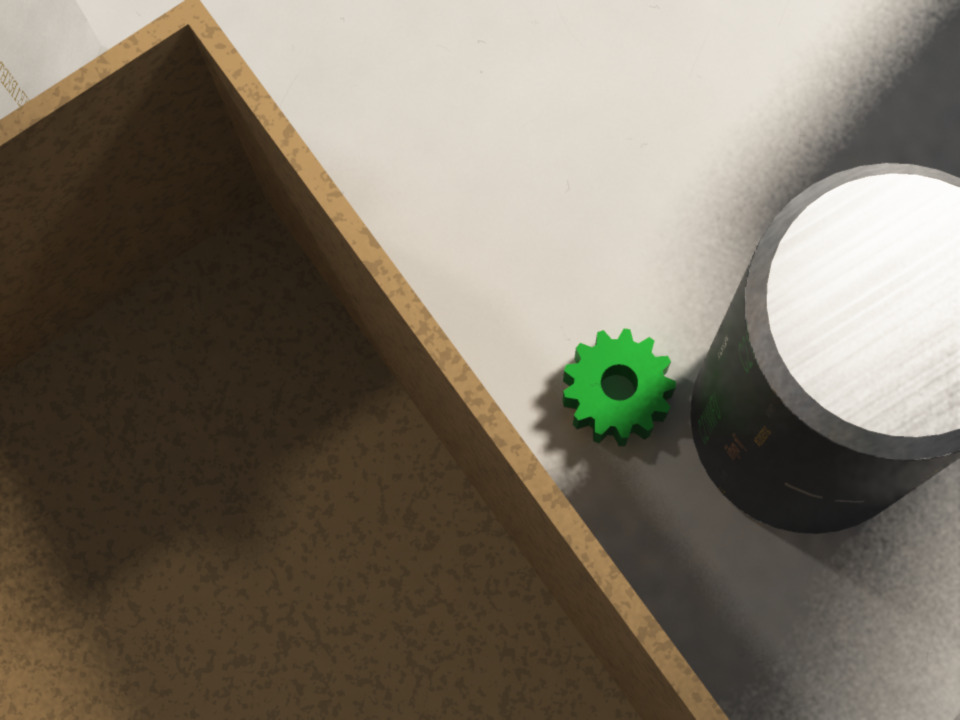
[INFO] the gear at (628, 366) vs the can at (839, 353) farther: gear
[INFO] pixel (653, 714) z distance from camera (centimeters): 40
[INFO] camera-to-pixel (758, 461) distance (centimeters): 40
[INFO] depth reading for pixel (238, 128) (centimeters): 42
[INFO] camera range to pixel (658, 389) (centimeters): 45
